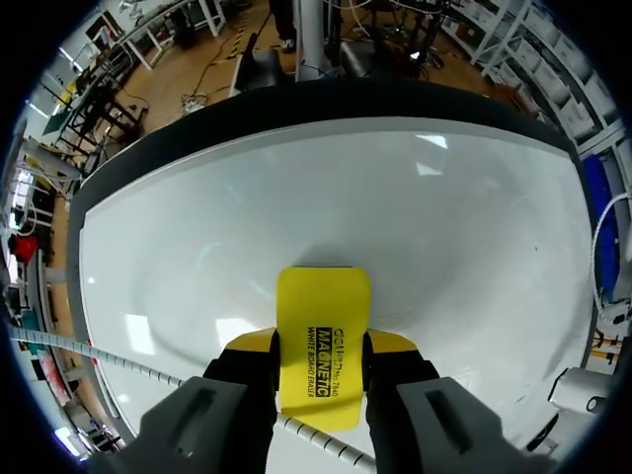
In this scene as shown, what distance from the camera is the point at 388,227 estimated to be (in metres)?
0.135

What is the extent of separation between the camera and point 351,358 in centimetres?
8.9

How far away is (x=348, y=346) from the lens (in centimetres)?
9.1

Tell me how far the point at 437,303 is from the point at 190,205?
0.664 feet

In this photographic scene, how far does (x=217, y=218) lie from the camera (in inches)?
5.49

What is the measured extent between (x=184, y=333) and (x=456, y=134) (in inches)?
11.51

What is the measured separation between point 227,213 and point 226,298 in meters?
0.061

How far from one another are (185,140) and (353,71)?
3.094ft

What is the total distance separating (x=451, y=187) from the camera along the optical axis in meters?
0.138

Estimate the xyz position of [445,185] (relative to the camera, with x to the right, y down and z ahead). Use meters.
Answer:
(0.098, -0.044, 0.138)

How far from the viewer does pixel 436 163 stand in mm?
140

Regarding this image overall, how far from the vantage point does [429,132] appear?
5.69 inches

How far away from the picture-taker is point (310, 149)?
0.144 meters

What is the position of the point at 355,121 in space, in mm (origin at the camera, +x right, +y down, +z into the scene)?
(27, -97, 147)

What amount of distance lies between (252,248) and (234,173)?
0.061m

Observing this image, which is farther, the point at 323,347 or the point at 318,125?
the point at 318,125

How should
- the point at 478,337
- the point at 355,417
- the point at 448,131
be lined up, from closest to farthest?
the point at 355,417, the point at 478,337, the point at 448,131

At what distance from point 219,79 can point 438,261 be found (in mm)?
1801

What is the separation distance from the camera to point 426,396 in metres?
0.044

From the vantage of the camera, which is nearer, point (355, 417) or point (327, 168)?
point (355, 417)

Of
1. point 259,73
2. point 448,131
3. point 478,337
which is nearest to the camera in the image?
point 478,337

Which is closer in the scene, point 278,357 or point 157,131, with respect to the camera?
point 278,357

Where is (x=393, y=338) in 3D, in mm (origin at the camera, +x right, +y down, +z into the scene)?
(34, 46, 87)
